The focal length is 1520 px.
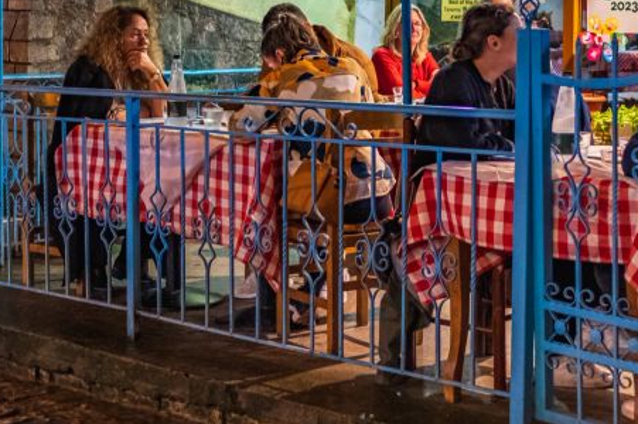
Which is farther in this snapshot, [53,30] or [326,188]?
[53,30]

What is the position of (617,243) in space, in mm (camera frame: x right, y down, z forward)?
(1007, 108, 5107)

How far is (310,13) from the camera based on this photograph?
42.9 ft

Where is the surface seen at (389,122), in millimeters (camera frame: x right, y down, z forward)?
(332, -421, 7110)

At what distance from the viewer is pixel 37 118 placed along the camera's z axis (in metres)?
7.47

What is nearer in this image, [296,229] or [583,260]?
[583,260]

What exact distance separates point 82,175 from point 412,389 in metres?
2.33

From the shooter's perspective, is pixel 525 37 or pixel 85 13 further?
pixel 85 13

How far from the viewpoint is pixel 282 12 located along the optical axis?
7795 millimetres

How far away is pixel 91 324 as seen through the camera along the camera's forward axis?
7.35m

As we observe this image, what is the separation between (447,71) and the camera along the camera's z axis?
600 centimetres

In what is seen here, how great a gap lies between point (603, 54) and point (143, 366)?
4494 mm

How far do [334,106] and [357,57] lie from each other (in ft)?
10.1

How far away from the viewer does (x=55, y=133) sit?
7.93m

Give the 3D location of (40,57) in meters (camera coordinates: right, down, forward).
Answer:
(-2.09, -1.16, 11.42)

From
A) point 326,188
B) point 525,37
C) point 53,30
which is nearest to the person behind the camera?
point 525,37

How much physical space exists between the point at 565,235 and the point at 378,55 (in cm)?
437

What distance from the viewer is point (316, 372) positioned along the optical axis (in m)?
6.38

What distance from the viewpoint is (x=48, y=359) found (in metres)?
7.12

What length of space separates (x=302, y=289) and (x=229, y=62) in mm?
5655

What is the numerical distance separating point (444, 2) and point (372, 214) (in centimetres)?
632

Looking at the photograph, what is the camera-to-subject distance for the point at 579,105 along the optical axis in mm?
5254

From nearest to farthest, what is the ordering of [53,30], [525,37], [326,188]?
[525,37]
[326,188]
[53,30]
